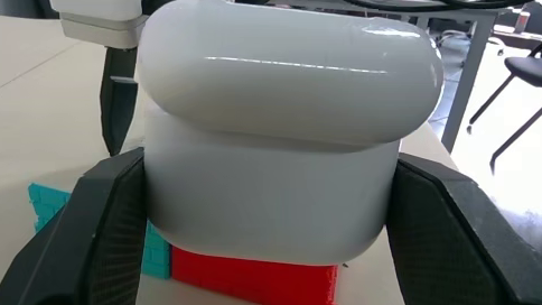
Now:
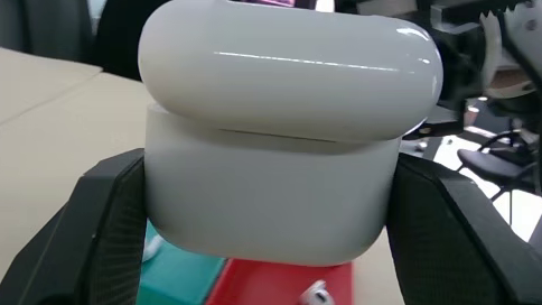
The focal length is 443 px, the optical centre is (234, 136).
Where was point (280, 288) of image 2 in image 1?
hidden
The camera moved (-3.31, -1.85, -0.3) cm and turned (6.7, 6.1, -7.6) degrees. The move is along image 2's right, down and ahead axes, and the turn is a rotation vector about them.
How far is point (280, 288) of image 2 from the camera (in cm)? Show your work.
In image 1: hidden, so can't triangulate
Depth by eye ≈ 30.3 cm
